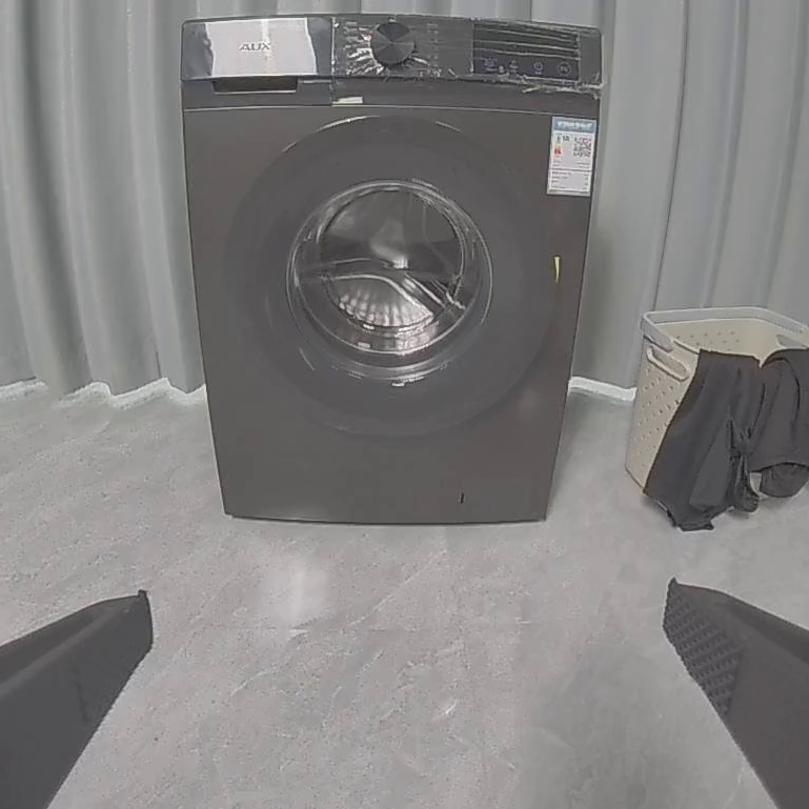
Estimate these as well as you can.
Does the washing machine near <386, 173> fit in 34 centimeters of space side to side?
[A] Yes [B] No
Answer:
[B] No
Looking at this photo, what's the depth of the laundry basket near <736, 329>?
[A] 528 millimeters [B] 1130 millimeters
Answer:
[B] 1130 millimeters
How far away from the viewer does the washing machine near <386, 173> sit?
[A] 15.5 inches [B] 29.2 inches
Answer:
[B] 29.2 inches
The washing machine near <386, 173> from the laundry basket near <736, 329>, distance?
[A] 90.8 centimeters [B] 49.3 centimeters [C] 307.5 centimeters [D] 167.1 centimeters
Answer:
[A] 90.8 centimeters
